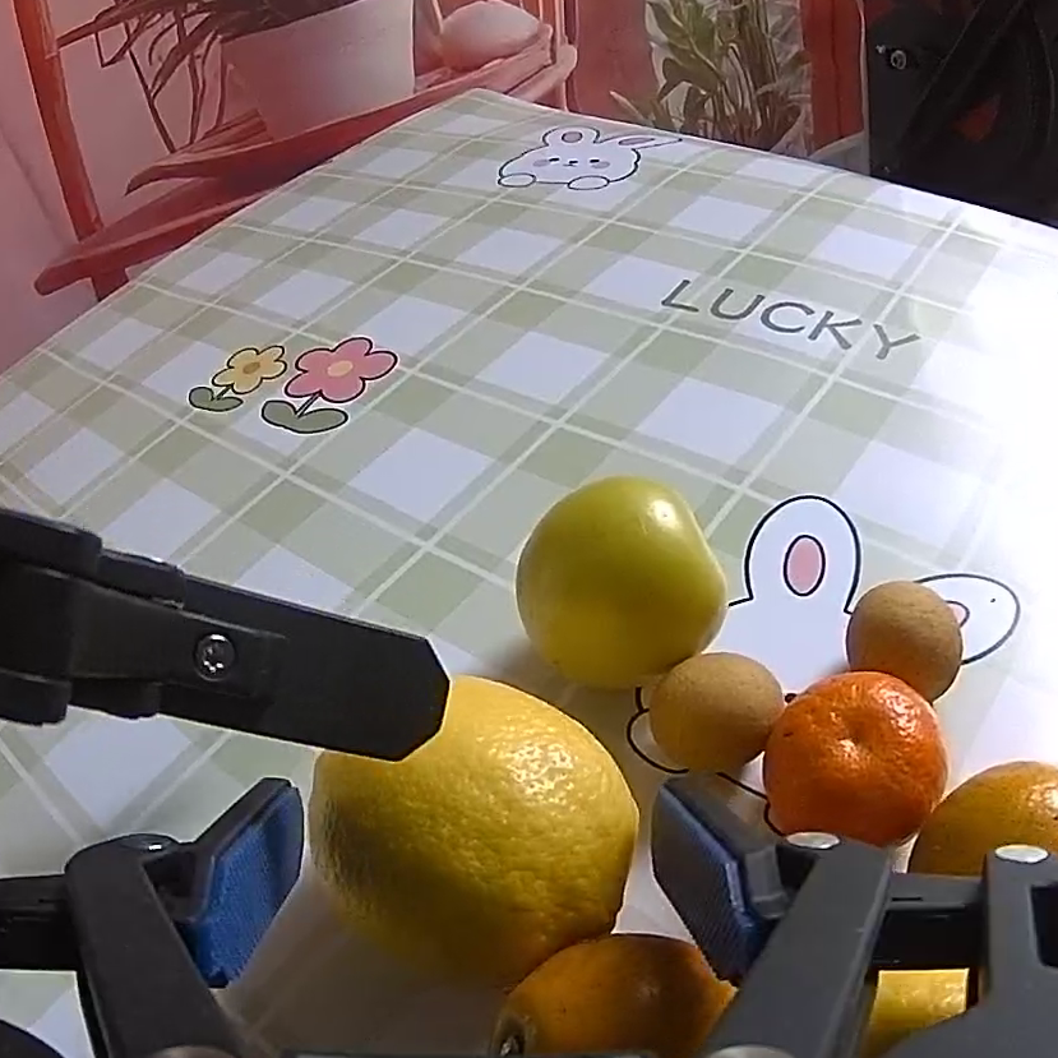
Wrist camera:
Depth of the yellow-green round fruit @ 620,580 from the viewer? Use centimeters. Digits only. 19.8
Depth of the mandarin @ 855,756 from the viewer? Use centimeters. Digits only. 16.7
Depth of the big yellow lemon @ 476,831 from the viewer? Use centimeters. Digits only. 15.1
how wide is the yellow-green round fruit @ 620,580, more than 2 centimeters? yes
